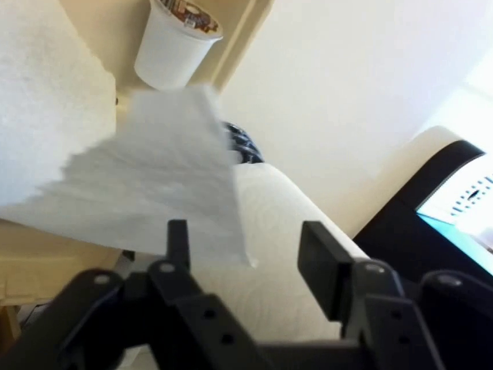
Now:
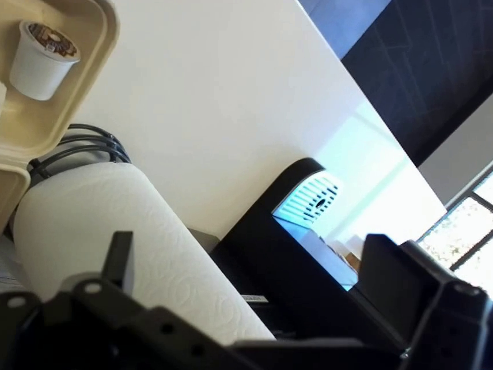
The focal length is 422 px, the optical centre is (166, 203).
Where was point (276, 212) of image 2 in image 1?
[421, 209]
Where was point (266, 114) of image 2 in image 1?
[421, 91]
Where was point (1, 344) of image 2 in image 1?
on the gripper
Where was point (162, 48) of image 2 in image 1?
[309, 14]
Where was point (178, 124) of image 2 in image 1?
[317, 111]
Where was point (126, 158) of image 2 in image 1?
[260, 156]
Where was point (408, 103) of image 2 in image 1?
out of view
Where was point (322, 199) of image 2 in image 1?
[477, 189]
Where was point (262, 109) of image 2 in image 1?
[417, 84]
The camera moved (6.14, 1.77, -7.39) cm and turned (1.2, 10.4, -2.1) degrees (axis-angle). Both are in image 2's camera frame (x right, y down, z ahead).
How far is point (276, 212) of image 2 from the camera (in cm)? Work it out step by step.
In image 1: (421, 209)
Lens distortion: small
Corrected for the turn = (421, 209) rotated by (-1.2, -10.4, 2.1) degrees = (325, 224)
Parallax in x = 325 - 276 = 49 px
Pixels from centre = 325 - 166 = 159 px
Depth = (focal length * move right - pixels from centre * move ahead) / parallax = (422 * 6.14 - 159 * (-7.39)) / 49 = (2591.08 - (-1175.01)) / 49 = 3766.09 / 49 = 76.9 cm
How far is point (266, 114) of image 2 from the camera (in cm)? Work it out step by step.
In image 1: (421, 91)
Lens distortion: small
Corrected for the turn = (421, 91) rotated by (-1.2, -10.4, 2.1) degrees = (328, 117)
Parallax in x = 328 - 266 = 62 px
Pixels from centre = 328 - 166 = 162 px
Depth = (focal length * move right - pixels from centre * move ahead) / parallax = (422 * 6.14 - 162 * (-7.39)) / 62 = (2591.08 - (-1197.18)) / 62 = 3788.26 / 62 = 61.1 cm
